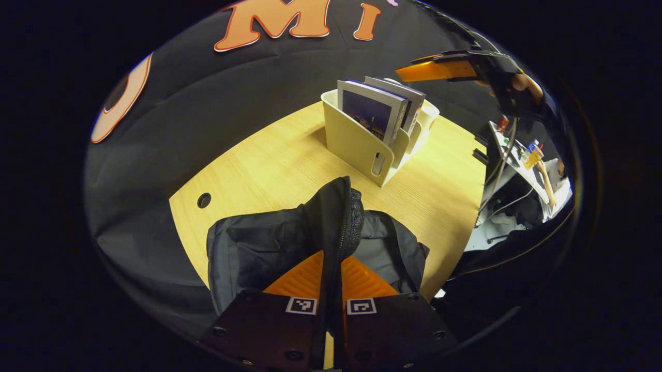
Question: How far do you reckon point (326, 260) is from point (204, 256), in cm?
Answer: 40.1 cm

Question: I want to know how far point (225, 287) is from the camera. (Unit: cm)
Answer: 21.3 cm

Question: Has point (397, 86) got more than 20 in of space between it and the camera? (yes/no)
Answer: no

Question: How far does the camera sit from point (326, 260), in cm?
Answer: 11.8 cm

